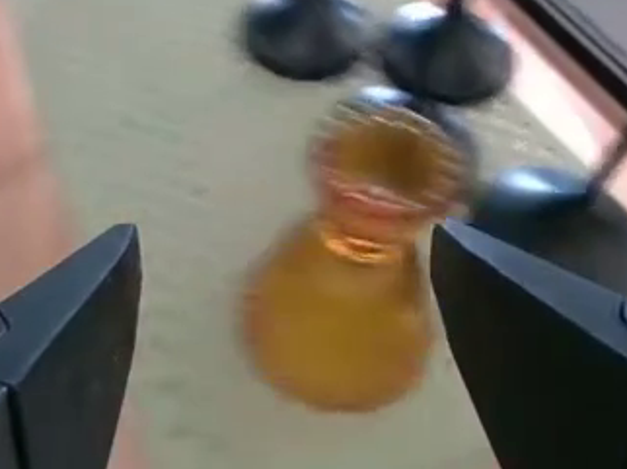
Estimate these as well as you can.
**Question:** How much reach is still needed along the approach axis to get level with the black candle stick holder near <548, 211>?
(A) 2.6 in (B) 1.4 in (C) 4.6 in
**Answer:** (C)

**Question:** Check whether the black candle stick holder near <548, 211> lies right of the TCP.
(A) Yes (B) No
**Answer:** (A)

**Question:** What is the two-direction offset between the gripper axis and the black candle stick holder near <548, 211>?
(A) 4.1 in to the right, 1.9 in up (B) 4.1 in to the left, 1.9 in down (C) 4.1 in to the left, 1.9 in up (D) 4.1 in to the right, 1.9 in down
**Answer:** (D)

